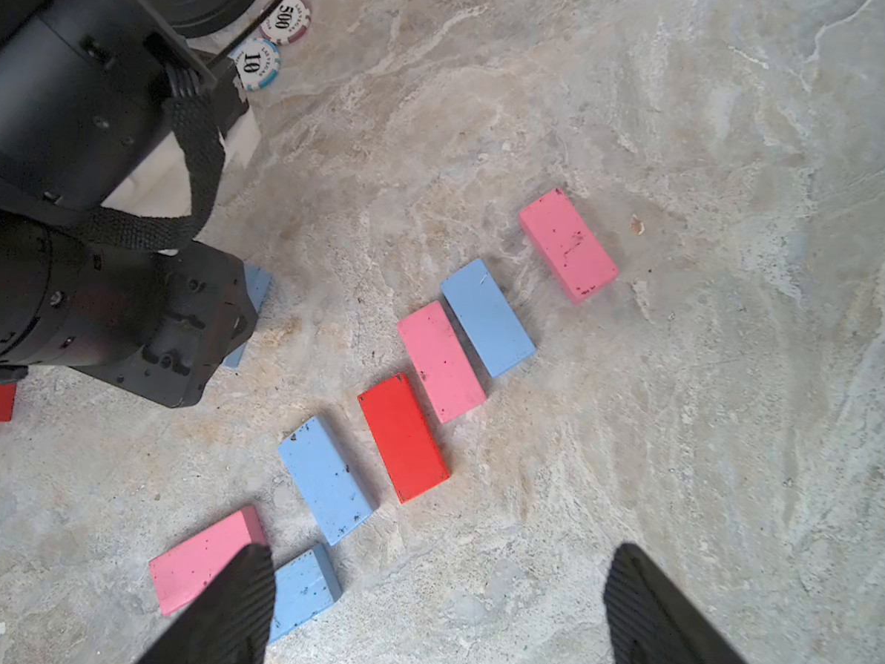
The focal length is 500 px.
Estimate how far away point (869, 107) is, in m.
0.29
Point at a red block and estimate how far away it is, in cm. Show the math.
Pixel: (409, 449)
Opposite edges: (378, 448), (427, 427)
Apparent size = √((427 - 378)² + (448 - 427)²) = 53 px
True size ≈ 2.9 cm
Depth = focal length × true size / apparent size = 500 × 2.9 / 53 = 27.4 cm
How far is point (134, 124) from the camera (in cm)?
14.6
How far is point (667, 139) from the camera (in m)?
0.31
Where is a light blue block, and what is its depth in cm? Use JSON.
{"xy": [310, 589], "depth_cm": 26.5}
